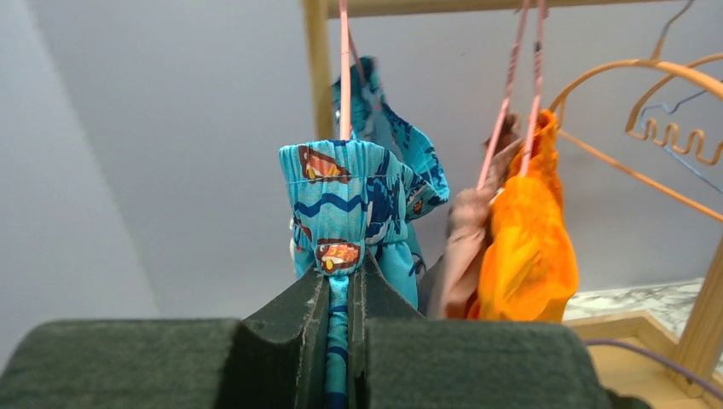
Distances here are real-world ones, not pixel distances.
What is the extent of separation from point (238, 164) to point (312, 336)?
57.6 cm

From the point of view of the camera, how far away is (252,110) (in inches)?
22.20

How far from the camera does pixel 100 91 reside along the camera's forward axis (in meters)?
0.528

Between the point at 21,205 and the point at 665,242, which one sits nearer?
the point at 21,205

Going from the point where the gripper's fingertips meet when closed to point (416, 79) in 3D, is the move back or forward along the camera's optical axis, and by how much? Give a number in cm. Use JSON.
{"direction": "forward", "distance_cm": 41.2}

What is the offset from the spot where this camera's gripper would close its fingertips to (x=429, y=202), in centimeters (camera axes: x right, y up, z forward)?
(4.3, 2.2, 5.4)

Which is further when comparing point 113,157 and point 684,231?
point 684,231

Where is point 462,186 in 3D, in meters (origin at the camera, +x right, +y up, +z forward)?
(0.171, 0.039, 0.648)

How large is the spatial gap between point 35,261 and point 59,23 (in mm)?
314

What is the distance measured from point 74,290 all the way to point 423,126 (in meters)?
0.557

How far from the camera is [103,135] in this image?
0.553 metres

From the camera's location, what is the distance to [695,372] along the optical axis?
54.8 cm

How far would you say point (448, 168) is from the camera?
63.0 centimetres

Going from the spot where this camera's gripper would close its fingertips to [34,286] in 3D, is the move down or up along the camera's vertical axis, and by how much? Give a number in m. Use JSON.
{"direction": "down", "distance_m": 0.075}

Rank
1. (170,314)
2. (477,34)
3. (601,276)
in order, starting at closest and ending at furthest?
(477,34)
(170,314)
(601,276)

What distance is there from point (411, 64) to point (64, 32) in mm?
479

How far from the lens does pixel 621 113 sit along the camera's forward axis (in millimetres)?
625

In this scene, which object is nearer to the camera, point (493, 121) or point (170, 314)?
point (493, 121)

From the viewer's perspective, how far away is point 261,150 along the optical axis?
0.591 m

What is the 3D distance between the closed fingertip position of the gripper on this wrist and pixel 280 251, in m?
0.549

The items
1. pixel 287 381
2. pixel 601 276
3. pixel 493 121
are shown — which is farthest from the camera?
pixel 601 276

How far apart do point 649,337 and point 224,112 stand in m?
0.812

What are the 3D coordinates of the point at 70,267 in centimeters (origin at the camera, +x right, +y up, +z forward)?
(-40.2, -8.0, 49.8)

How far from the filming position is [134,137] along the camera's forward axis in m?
0.561

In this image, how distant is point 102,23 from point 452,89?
1.644 ft

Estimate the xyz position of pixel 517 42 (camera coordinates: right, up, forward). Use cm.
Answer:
(22.3, 24.4, 53.7)

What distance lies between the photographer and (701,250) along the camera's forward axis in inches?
30.65
